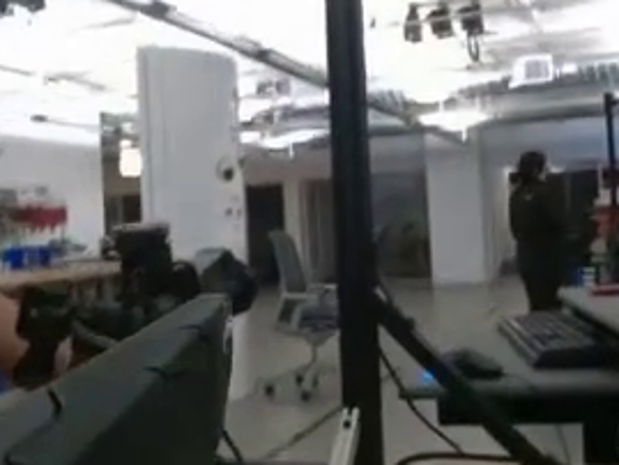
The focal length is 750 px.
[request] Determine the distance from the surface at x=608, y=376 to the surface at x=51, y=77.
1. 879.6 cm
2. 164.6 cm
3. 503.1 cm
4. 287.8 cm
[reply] 3. 503.1 cm
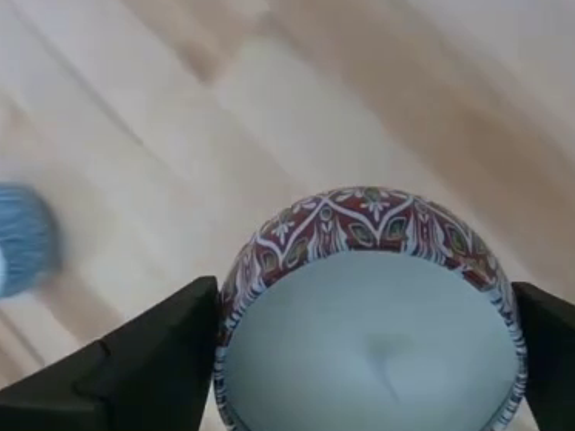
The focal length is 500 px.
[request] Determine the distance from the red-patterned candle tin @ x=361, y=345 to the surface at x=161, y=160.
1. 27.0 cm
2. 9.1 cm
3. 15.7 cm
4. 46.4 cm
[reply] 3. 15.7 cm
